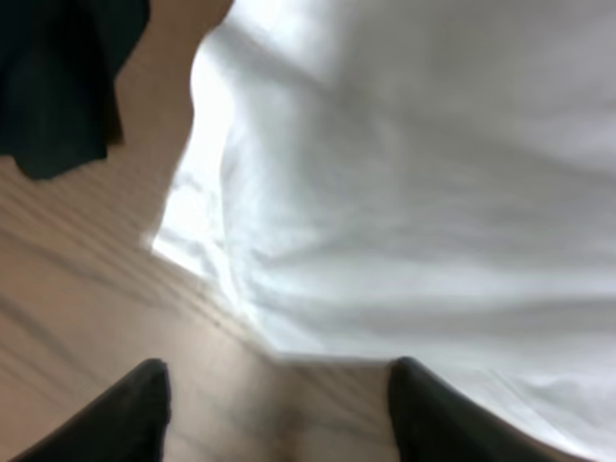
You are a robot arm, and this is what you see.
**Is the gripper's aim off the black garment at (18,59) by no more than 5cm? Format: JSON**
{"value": false}

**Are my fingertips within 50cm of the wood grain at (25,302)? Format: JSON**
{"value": true}

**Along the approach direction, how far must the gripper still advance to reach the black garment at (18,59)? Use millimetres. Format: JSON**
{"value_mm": 96}

